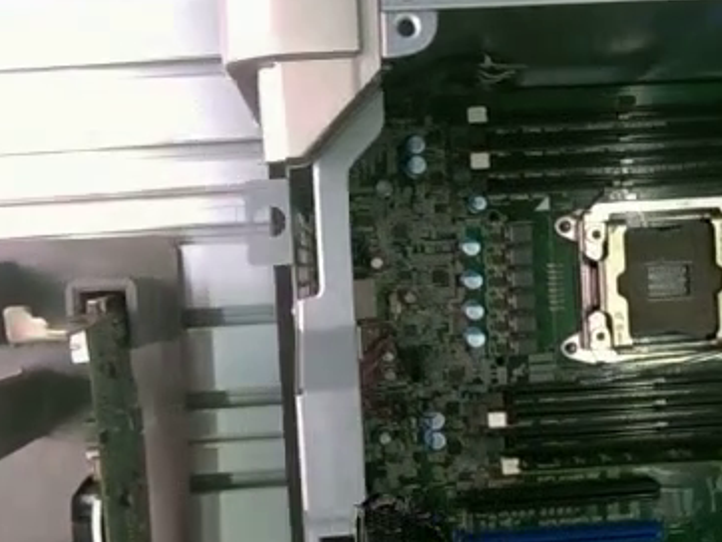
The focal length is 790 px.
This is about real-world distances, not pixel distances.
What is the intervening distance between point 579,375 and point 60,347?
0.243 meters

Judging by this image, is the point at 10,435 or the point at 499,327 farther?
the point at 499,327

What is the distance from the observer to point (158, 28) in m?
0.375

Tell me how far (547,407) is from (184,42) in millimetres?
241

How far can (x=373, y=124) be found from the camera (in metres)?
0.225

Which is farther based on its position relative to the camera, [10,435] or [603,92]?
[603,92]

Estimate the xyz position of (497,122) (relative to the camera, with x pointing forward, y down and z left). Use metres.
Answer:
(0.355, -0.067, -0.061)

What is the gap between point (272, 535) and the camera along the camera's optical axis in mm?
377

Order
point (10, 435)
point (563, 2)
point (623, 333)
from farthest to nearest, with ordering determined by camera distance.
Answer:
1. point (623, 333)
2. point (10, 435)
3. point (563, 2)

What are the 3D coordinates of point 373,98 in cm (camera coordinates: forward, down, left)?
(22.4, -4.9, -0.4)

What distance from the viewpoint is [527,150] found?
35.7cm

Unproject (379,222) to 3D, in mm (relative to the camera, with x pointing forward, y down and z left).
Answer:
(359, -22, -9)

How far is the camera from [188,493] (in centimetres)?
37.5

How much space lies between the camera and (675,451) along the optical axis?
0.358 m

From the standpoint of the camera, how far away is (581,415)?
1.180 ft

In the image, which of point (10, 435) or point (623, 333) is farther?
point (623, 333)

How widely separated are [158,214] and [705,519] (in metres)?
0.297

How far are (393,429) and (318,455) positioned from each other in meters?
0.154

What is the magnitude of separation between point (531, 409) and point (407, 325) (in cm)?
6.8

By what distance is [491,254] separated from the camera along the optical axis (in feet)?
1.181

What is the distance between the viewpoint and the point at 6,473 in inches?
14.51

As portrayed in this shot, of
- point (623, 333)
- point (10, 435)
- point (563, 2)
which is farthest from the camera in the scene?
point (623, 333)

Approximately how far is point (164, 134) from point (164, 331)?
0.094 metres
